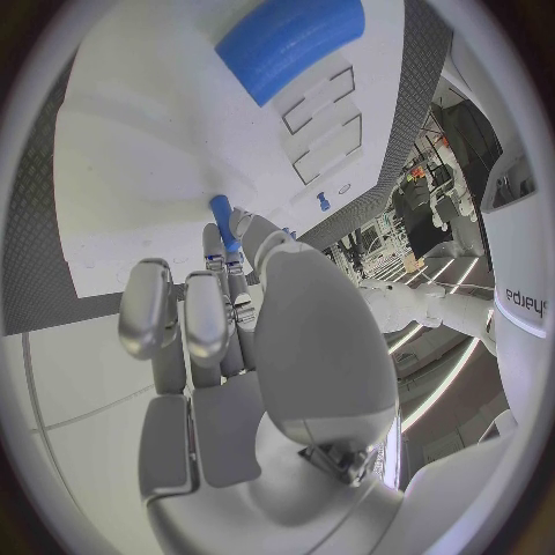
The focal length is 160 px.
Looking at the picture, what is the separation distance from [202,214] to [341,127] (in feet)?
0.465

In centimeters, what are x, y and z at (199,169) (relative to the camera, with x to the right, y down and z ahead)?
(-5.5, -6.6, 10.0)

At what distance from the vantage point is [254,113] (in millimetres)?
82

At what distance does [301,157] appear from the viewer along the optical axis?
11.4cm

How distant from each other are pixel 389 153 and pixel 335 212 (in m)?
0.158

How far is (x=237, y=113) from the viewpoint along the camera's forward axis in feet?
0.255

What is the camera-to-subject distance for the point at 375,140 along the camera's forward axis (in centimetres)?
14.2

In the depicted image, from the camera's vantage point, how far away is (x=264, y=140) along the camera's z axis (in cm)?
10.5

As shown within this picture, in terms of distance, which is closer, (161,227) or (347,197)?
(161,227)

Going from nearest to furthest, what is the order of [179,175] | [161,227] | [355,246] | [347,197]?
[179,175]
[161,227]
[347,197]
[355,246]

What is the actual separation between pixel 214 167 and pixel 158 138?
0.155ft

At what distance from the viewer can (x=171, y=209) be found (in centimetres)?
11.6

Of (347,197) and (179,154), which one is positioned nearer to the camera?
(179,154)

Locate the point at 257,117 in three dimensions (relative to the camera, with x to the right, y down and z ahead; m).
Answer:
(-0.010, -0.088, 0.085)

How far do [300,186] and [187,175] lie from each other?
12.9cm

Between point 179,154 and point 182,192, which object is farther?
point 182,192

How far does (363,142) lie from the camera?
0.140 m

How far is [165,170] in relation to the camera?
85 mm

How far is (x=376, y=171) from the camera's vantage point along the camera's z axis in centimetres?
21.8

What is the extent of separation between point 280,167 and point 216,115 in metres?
0.078

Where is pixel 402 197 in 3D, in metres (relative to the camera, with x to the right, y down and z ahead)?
(1.474, -0.724, 1.296)

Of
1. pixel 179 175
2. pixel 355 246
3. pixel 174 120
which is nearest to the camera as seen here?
pixel 174 120

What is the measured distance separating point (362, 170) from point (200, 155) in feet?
0.743
